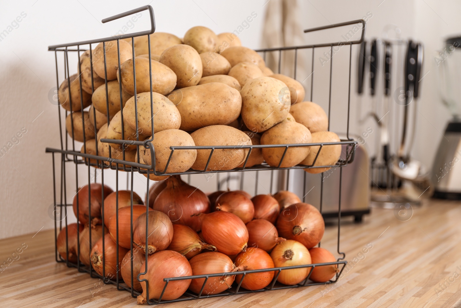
The estimated distance from the onion @ (182, 203) to the potato @ (207, 105) is 13 cm.
The span of the potato @ (207, 105) from edge to edge is 5 cm.
Taking its longest dimension, the pile of potato @ (192, 104) measures about 34 cm.
